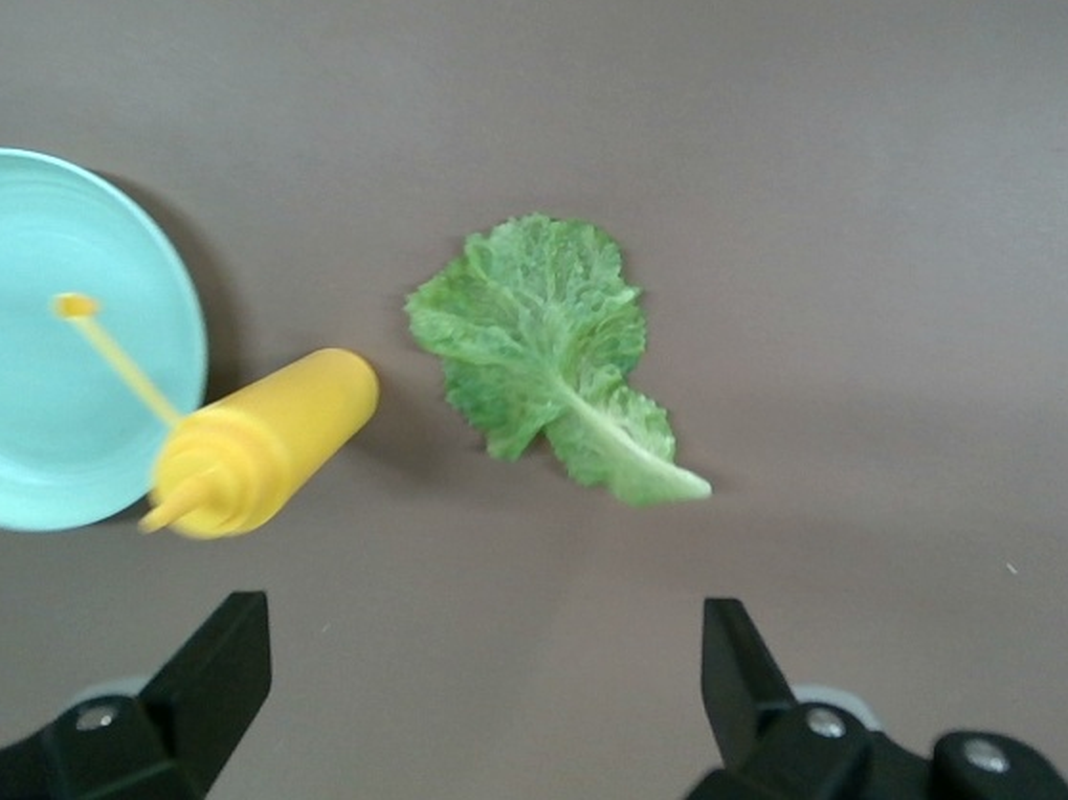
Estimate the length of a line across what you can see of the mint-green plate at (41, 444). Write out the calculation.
Real size ≈ 19.2 cm
Opposite edges: (65, 163), (65, 527)
Size in pixels = 527 − 163 = 364 px
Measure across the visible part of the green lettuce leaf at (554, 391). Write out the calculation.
Real size ≈ 13.9 cm
Opposite edges: (494, 227), (588, 485)
Size in pixels = √((588 − 494)² + (485 − 227)²) = 275 px
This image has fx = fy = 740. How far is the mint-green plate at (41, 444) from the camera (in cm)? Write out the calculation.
Depth = focal length × real size / size in pixels = 740 × 19.2 / 364 = 39.0 cm
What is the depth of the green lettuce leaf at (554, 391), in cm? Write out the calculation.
Depth = focal length × real size / size in pixels = 740 × 13.9 / 275 = 37.4 cm
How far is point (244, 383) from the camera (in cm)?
40.2
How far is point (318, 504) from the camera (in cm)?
41.1
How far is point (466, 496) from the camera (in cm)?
40.7
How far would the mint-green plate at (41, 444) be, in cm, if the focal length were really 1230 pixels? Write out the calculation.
Depth = focal length × real size / size in pixels = 1230 × 19.2 / 364 = 64.9 cm
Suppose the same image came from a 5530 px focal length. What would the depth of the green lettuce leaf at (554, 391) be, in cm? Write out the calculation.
Depth = focal length × real size / size in pixels = 5530 × 13.9 / 275 = 279.5 cm
